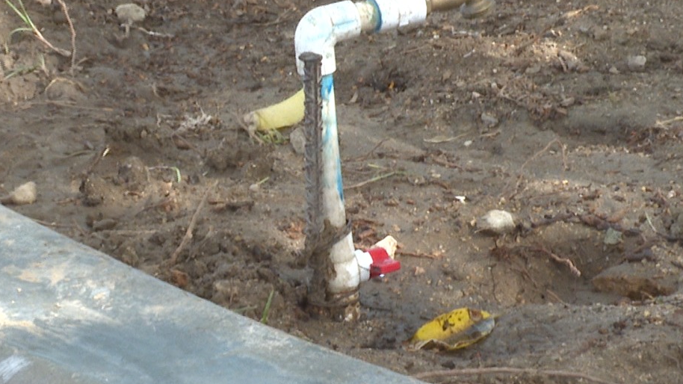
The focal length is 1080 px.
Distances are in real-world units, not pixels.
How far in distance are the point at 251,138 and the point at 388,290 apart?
1059 millimetres

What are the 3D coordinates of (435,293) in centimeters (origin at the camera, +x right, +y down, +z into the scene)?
(26, 28, 297)

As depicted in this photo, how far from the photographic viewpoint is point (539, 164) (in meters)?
3.64

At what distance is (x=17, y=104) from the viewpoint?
13.8 feet

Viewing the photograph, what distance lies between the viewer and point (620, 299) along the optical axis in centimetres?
299

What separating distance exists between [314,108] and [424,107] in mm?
1708

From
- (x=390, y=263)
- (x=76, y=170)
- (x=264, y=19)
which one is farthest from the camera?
(x=264, y=19)

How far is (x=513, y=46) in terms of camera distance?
443 cm

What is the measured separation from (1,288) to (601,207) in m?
1.95

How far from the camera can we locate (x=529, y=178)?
351cm

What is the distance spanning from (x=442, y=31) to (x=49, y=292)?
9.98 feet

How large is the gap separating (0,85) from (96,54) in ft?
1.86

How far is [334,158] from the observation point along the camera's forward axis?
2.59 meters

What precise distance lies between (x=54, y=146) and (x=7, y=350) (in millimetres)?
2235

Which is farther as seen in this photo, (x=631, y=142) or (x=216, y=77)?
(x=216, y=77)

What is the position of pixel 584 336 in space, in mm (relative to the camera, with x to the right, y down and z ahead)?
(590, 351, 2593)

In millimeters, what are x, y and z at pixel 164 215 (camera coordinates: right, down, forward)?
(-530, 70, 3299)

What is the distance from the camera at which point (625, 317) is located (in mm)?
2654

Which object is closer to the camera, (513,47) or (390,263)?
(390,263)

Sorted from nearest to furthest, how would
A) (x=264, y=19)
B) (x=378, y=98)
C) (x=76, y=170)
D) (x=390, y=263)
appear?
(x=390, y=263), (x=76, y=170), (x=378, y=98), (x=264, y=19)

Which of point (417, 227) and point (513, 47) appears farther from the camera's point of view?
point (513, 47)

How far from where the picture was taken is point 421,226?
3.24 metres

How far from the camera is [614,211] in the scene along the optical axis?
3236mm
